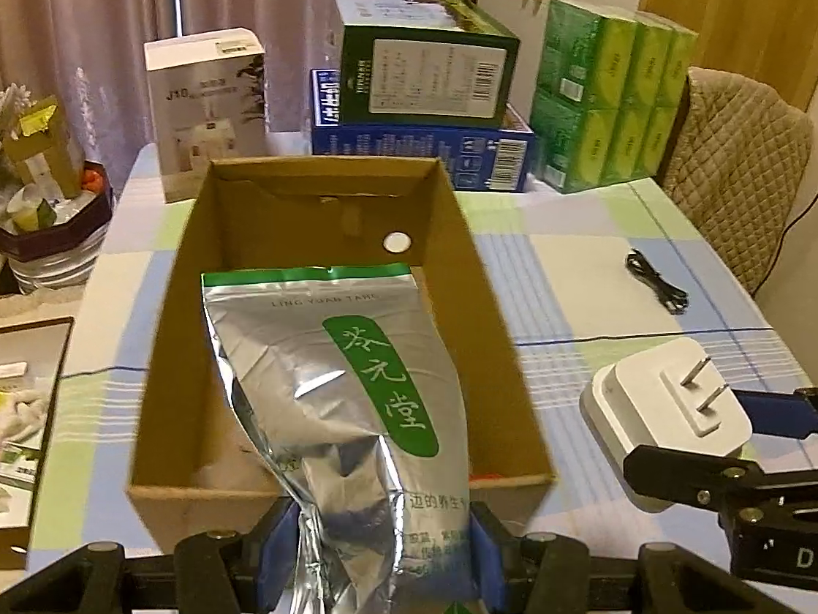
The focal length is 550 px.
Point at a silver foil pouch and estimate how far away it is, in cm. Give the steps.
Location: (335, 363)
Endpoints: (275, 474), (465, 429)
Size in the image = sqrt((465 - 275)^2 + (474 - 429)^2) = 195 px
True size ≈ 5.4 cm
Depth = focal length * true size / size in the image = 550 * 5.4 / 195 = 15.2 cm
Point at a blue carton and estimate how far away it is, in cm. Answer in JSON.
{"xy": [481, 158], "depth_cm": 64.3}
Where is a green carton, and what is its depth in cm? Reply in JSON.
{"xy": [587, 49], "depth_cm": 54.9}
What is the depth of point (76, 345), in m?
0.463
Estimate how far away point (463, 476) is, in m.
0.143
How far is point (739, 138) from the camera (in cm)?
78.5
